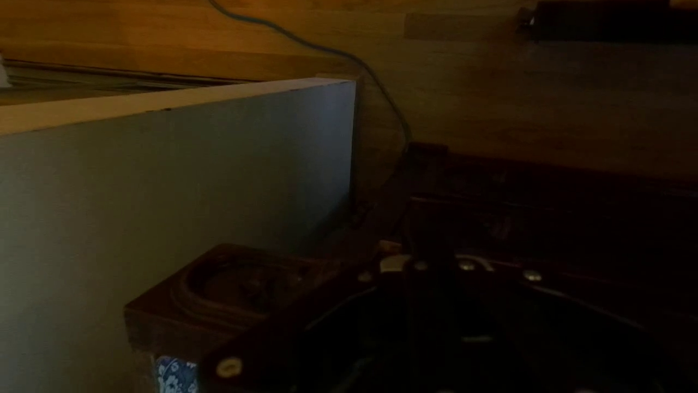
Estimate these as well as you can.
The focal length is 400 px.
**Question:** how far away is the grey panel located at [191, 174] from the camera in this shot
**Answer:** Approximately 463mm

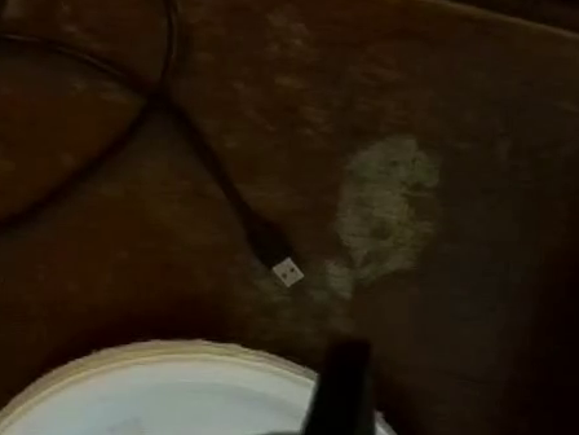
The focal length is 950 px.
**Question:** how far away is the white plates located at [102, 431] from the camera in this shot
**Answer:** Approximately 513mm

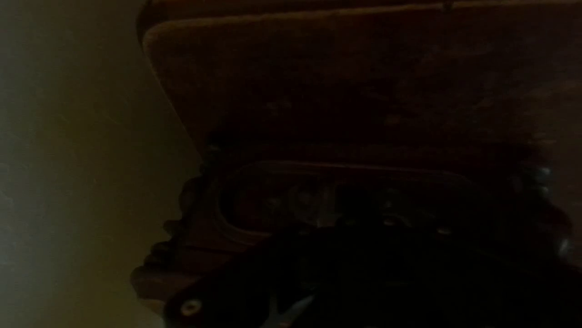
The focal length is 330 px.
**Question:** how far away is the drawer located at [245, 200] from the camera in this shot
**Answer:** Approximately 218mm

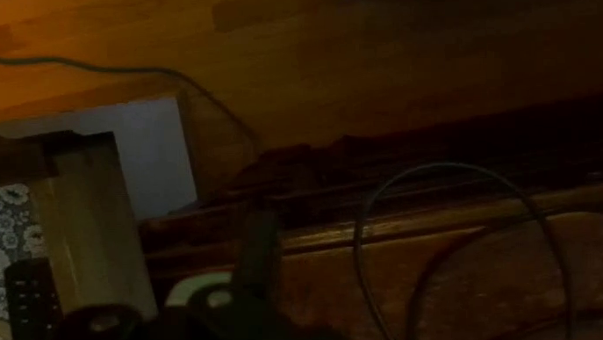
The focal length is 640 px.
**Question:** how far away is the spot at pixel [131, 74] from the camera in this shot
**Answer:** Approximately 1276mm

